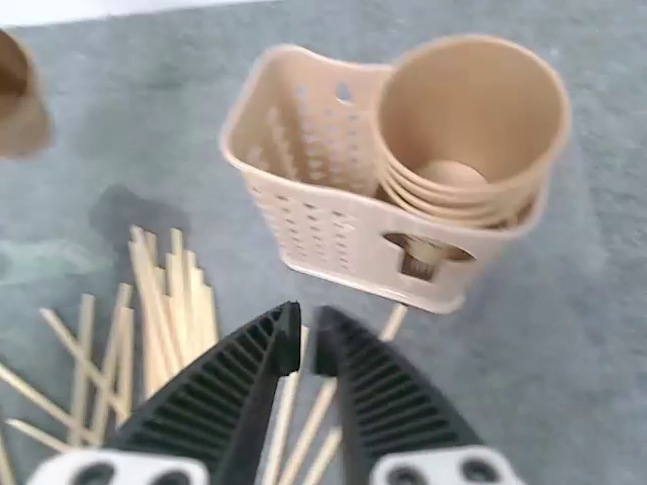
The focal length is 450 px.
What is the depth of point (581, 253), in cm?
34.6
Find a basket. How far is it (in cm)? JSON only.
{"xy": [313, 192], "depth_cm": 20.5}
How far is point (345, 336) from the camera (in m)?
0.115
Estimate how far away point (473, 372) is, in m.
0.320
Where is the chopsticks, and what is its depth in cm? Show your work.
Pixel: (162, 303)
Edges: (144, 311), (214, 304)
Apparent size = √((214 - 144)² + (311 - 304)²) = 70 px
True size ≈ 5.3 cm
Distance = focal length × true size / apparent size = 450 × 5.3 / 70 = 34.1 cm
